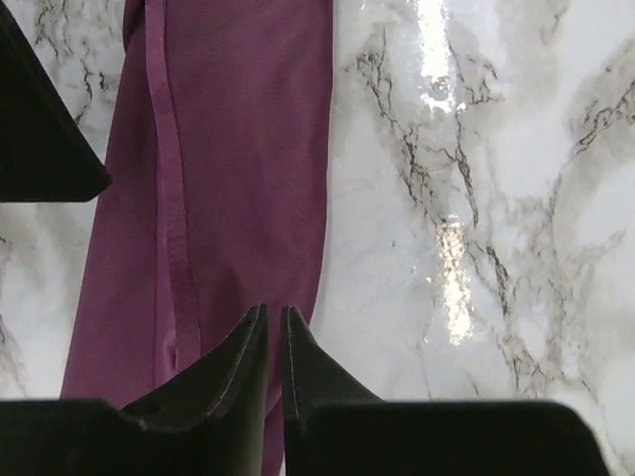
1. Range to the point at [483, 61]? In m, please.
About 0.203 meters.
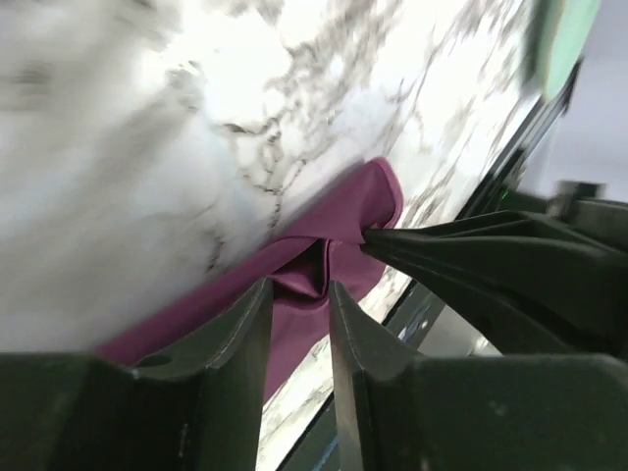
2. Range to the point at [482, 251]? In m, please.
About 0.146 meters.
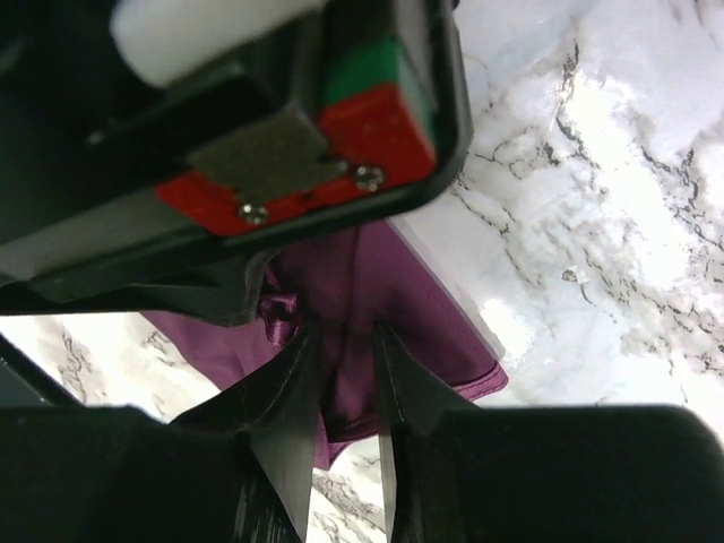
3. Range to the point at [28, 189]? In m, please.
About 0.031 meters.
